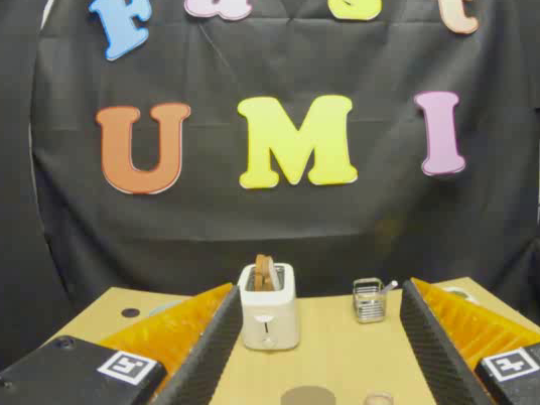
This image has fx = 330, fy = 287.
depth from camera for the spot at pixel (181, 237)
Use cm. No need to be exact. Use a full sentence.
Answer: The spot at pixel (181, 237) is at a depth of 97 centimetres.
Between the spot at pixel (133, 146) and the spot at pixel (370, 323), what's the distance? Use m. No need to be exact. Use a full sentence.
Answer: The vector from the spot at pixel (133, 146) to the spot at pixel (370, 323) has a length of 0.87 metres.
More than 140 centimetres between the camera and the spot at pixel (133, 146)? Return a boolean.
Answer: false
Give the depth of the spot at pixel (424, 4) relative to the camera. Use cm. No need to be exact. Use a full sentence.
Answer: The estimated depth of the spot at pixel (424, 4) from the camera is 87 centimetres.
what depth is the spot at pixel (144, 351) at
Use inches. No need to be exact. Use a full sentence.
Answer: In camera coordinates, the spot at pixel (144, 351) has a depth of 4 inches.
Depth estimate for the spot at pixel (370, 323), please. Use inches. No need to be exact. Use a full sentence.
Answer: Looking through the camera, the spot at pixel (370, 323) is about 28 inches away.
